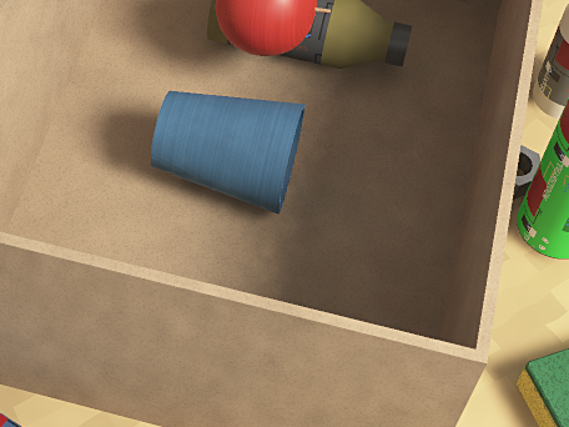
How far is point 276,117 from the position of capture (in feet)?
2.579

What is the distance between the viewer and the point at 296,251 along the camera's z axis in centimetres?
81.7

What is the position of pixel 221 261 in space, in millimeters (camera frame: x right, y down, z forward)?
(-41, 31, 808)

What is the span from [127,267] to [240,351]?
79 millimetres

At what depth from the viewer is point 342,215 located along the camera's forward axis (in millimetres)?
836

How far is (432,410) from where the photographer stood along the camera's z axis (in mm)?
645

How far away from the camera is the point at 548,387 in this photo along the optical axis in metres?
0.750

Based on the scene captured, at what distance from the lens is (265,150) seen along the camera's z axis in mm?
779

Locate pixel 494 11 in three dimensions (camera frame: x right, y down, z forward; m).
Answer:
(0.158, -0.152, 0.951)

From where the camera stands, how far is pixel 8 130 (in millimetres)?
756

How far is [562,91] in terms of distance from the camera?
88.0 centimetres

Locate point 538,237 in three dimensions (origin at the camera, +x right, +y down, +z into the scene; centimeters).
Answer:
(16.5, 1.6, 82.2)

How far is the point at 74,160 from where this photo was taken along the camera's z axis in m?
0.842
